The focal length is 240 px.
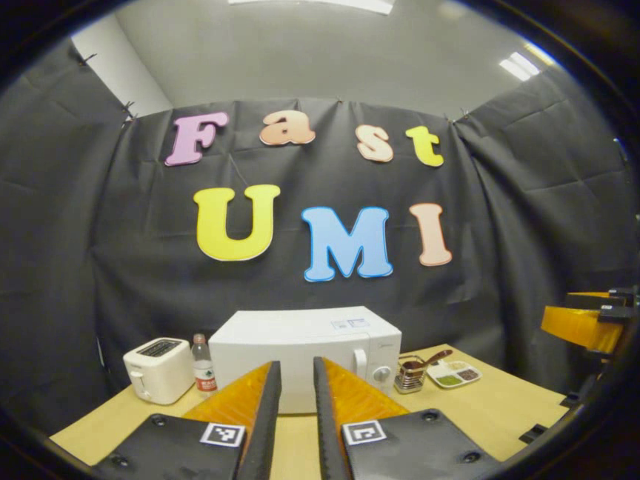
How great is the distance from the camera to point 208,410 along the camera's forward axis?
75mm

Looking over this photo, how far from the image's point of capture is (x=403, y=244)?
0.965 meters

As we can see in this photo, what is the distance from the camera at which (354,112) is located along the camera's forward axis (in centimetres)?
113.8

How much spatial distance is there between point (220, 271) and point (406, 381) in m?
0.767

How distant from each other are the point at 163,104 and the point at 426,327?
3.513 m

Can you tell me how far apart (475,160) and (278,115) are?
1169 millimetres

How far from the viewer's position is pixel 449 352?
476 millimetres

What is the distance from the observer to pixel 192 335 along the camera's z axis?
759mm

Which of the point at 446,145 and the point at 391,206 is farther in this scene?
the point at 446,145

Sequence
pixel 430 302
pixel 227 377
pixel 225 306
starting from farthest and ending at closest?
pixel 430 302
pixel 225 306
pixel 227 377

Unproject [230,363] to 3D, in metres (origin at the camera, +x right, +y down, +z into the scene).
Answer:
(-0.192, 0.308, 0.428)

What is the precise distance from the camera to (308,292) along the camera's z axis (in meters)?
0.873

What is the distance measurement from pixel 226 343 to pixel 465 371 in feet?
2.481

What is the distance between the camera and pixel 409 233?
0.980 meters

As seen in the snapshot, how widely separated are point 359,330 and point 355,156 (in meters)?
0.865

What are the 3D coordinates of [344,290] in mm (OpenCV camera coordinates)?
(99, 218, 893)

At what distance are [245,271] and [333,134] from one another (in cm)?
83.8

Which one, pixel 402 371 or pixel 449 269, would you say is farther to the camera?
pixel 449 269

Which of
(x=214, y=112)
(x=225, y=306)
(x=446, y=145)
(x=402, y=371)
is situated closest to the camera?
(x=402, y=371)

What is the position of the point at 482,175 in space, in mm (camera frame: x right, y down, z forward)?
(947, -432, 1086)

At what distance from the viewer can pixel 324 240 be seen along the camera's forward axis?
91.8cm

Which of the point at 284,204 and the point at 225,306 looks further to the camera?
the point at 284,204

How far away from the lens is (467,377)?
527 millimetres
